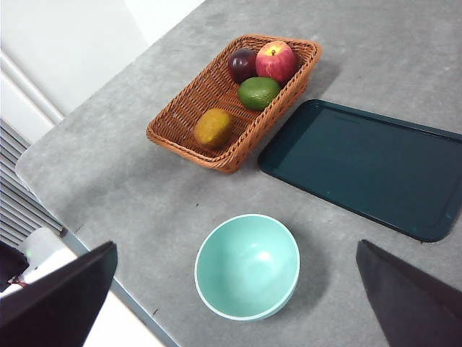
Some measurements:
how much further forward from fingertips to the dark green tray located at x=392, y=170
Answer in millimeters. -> Approximately 296 mm
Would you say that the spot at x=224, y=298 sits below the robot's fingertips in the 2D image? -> Yes
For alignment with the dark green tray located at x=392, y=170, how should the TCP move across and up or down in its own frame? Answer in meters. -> 0.203 m to the right / 0.080 m down
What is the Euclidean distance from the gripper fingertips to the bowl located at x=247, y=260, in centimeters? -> Approximately 29.8 cm
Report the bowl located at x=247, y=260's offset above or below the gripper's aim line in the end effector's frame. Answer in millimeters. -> 179 mm down
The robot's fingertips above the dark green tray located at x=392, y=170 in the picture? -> No
